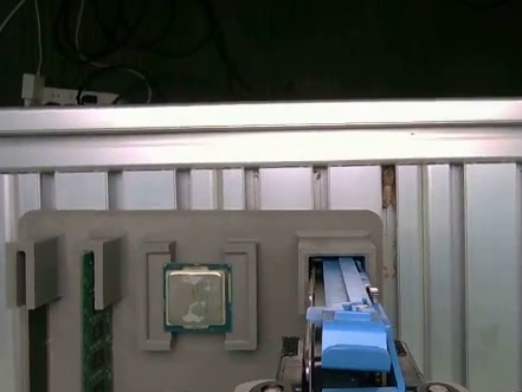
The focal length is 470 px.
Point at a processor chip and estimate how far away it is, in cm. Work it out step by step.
Position in the image: (198, 296)
Endpoints: (162, 297), (231, 297)
Size in pixels = 231 - 162 = 69 px
Actual size ~ 3.7 cm
Depth = focal length * actual size / size in pixels = 470 * 3.7 / 69 = 25.2 cm
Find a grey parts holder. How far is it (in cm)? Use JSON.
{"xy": [240, 230], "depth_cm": 26.2}
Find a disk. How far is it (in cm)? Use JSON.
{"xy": [356, 341], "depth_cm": 12.8}
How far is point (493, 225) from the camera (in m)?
0.276
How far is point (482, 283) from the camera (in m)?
0.276
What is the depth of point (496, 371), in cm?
27.7
